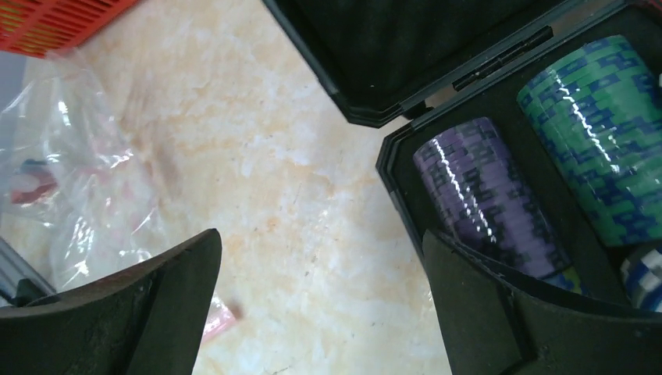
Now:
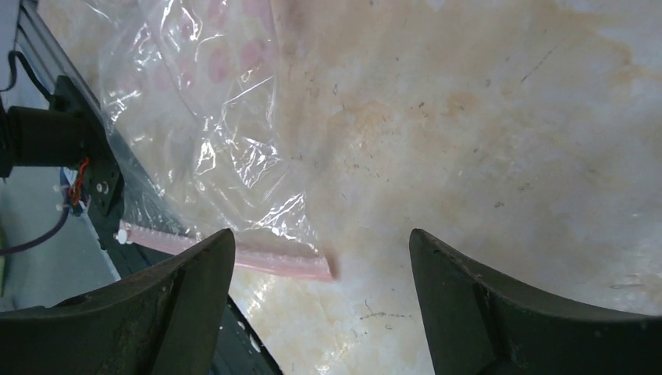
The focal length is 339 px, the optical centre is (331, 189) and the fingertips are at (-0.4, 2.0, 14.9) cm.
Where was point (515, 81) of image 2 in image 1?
[291, 204]
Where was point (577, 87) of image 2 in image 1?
[315, 200]
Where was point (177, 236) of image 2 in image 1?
out of view
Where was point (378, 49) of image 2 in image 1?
[227, 204]
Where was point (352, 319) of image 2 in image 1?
out of view
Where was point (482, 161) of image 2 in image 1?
[291, 251]
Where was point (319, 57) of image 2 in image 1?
[198, 216]
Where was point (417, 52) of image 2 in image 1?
[246, 201]
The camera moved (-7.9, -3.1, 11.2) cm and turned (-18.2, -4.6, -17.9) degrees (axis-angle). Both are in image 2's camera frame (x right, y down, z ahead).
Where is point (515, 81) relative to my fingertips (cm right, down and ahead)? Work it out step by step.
Match in image 1: (291, 204)
Lens distortion: small
Corrected for the turn = (291, 204) rotated by (18.2, 4.6, 17.9) degrees = (332, 86)
Shift in x = 332 - 515 = -183 px
Pixels from centre = 332 - 331 = 1 px
Depth = (focal length * move right - pixels from centre * move ahead) / shift = (339 * (-7.9) - 1 * 11.2) / (-183) = (-2678.1 - 11.2) / (-183) = -2689.3 / (-183) = 14.7 cm
Right of the camera = (x - centre x) * depth / focal length = (515 - 331) * 14.7 / 339 = 8.0 cm
Down from the camera = (y - centre y) * depth / focal length = (81 - 189) * 14.7 / 339 = -4.7 cm
From the fingertips = (right, down, depth) - fingertips = (8.0, -4.7, 14.7) - (-0.4, 2.0, 14.9) = (8.4, -6.7, -0.2) cm
If I closed now, would that point be between the fingertips? no
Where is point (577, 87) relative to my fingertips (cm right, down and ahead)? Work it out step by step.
Match in image 1: (315, 200)
Lens distortion: small
Corrected for the turn = (315, 200) rotated by (18.2, 4.6, 17.9) degrees = (357, 90)
Shift in x = 357 - 577 = -220 px
Pixels from centre = 357 - 331 = 26 px
Depth = (focal length * move right - pixels from centre * move ahead) / shift = (339 * (-7.9) - 26 * 11.2) / (-220) = (-2678.1 - 291.2) / (-220) = -2969.3 / (-220) = 13.5 cm
Right of the camera: about 10.0 cm
Down from the camera: about -4.1 cm
From the fingertips = (right, down, depth) - fingertips = (10.0, -4.1, 13.5) - (-0.4, 2.0, 14.9) = (10.4, -6.1, -1.4) cm
If I closed now, would that point be between the fingertips? no
